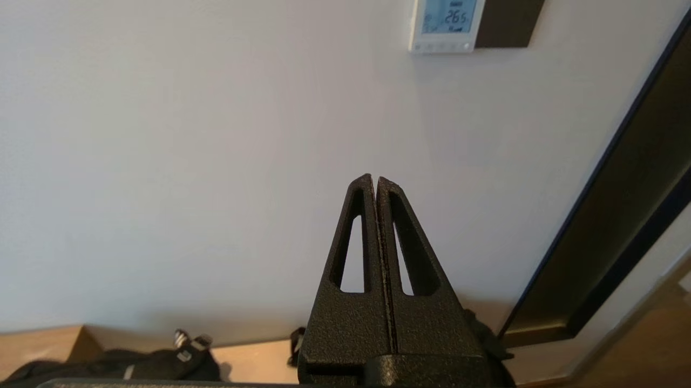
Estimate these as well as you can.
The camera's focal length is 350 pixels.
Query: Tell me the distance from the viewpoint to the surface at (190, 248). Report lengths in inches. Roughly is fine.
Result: 26
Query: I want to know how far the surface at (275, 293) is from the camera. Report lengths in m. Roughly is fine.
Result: 0.78
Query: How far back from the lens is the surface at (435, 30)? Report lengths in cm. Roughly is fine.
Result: 44
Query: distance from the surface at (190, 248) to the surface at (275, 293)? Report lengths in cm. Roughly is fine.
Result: 22
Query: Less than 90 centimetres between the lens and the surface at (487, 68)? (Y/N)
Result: Y
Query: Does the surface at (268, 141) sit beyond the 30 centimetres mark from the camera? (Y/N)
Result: Y
